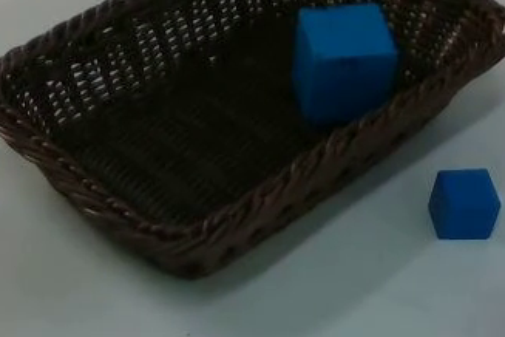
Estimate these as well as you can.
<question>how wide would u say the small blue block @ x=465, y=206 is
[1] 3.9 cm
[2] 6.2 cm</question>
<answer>[1] 3.9 cm</answer>
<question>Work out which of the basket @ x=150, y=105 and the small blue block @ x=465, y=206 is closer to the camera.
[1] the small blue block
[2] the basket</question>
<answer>[1] the small blue block</answer>
